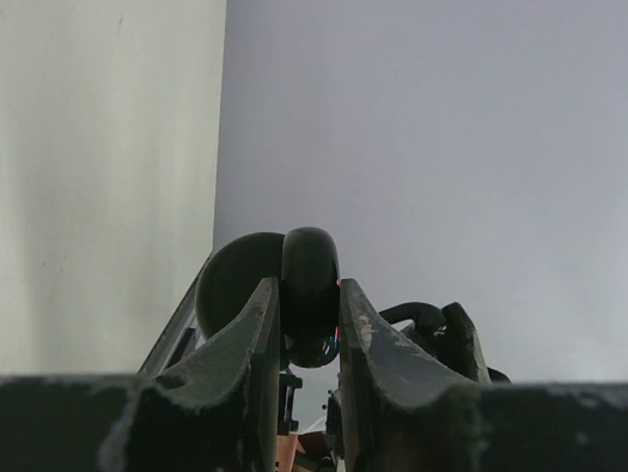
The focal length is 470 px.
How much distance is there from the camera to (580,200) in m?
0.776

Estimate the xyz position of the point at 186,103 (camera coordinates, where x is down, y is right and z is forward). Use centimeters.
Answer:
(-14.5, -14.0, 50.6)

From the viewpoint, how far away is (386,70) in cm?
72.1

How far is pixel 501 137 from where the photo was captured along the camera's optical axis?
0.746m

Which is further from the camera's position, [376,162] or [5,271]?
[376,162]

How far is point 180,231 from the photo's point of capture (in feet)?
1.806

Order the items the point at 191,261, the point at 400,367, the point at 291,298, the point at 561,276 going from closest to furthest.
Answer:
1. the point at 400,367
2. the point at 291,298
3. the point at 191,261
4. the point at 561,276

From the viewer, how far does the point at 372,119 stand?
2.448 feet

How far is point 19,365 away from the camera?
0.812 feet

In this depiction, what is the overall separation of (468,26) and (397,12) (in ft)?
0.361

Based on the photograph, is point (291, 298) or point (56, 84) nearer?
point (291, 298)

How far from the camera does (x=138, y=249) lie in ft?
1.350

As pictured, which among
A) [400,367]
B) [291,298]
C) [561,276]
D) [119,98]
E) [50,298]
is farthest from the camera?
[561,276]

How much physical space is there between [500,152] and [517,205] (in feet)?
0.317

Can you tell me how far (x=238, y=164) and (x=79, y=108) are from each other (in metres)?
0.502

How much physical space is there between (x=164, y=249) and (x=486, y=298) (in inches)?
23.22

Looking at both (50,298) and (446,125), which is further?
(446,125)

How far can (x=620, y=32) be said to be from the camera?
69.0 centimetres

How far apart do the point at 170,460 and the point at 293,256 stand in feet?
0.378

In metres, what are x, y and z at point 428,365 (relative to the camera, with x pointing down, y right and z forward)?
(0.022, 0.020, 0.081)

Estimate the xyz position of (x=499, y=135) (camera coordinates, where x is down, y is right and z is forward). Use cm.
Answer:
(-16.2, 30.0, 74.6)

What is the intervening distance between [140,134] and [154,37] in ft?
0.270

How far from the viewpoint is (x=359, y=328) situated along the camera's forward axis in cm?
9.8
